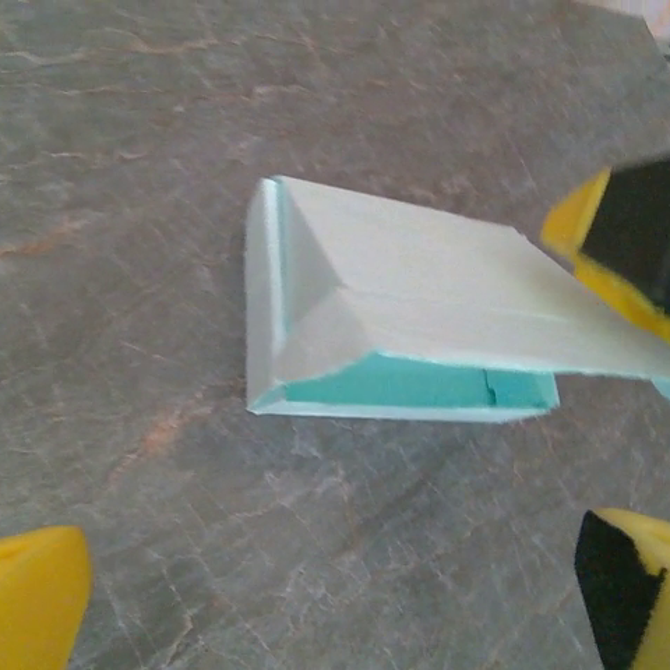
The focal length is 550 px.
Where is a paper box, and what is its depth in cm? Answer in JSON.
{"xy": [394, 310], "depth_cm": 17.3}
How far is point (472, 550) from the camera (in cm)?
27.7
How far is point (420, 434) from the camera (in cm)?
28.8
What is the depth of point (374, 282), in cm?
18.9
